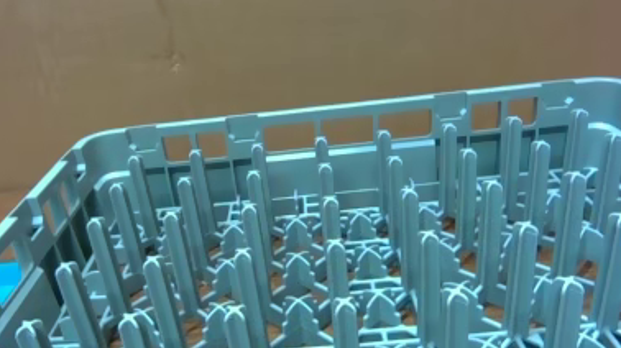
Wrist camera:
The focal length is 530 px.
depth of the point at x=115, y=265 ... 365mm.
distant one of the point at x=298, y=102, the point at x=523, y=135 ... The point at x=298, y=102.
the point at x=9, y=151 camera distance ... 617mm.
